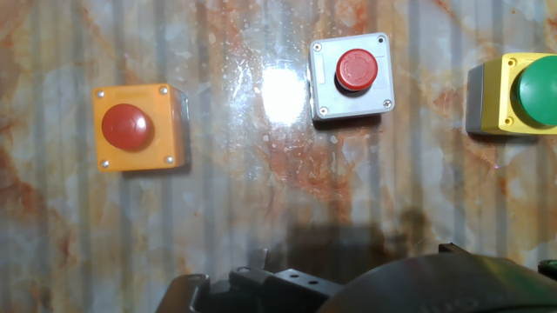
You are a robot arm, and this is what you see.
Does the red cap located at (357,65) have a width smaller than 0.54 inches? Yes or no?
No

Which way must the green cap located at (536,88) move to be centred horizontally in the photo, right or left?
Left

Versus the red cap located at (357,65), is the green cap located at (536,88) further right or further left in the image?
Right

